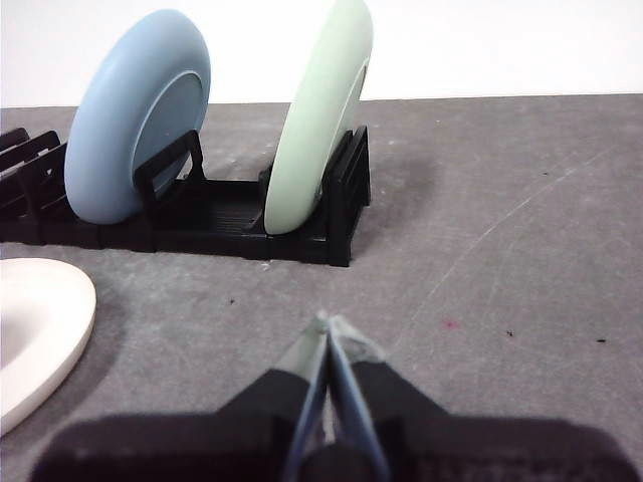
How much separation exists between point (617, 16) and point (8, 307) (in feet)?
2.612

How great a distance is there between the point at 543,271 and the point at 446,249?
7.4 centimetres

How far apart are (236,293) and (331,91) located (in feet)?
0.551

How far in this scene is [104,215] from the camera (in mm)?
382

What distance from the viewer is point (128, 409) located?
0.880 feet

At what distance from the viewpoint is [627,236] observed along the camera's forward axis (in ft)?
1.205

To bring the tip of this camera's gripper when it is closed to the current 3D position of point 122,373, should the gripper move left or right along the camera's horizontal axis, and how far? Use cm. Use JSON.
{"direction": "left", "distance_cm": 13.3}

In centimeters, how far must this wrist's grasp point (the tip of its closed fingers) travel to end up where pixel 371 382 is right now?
4.4

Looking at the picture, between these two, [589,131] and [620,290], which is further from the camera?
[589,131]

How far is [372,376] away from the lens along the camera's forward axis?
0.093m

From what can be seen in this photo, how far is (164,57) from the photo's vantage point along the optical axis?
13.51 inches

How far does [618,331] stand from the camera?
0.931ft

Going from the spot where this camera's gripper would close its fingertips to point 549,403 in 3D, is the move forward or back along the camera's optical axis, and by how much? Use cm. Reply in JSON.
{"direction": "forward", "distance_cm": 11.2}

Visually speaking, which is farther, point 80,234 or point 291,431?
point 80,234

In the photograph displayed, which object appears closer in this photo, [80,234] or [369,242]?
[369,242]

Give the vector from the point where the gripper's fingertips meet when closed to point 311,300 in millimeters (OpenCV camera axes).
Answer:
(-13, 20, 203)

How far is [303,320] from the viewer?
0.319 m

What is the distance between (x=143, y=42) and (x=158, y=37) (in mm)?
15

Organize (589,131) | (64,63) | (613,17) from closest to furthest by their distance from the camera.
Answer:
(589,131) < (613,17) < (64,63)

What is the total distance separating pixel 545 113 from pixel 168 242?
1.700 ft

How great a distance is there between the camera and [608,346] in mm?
275

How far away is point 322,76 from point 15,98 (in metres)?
0.938

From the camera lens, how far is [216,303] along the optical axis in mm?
344

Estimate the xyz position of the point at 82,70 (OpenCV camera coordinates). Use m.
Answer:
(-0.470, -0.323, 0.867)

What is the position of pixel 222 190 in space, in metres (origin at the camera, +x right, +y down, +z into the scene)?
(-0.114, -0.053, 0.484)

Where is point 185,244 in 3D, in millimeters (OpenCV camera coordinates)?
(-128, 4, 403)

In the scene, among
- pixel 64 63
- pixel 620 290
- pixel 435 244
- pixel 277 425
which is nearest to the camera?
pixel 277 425
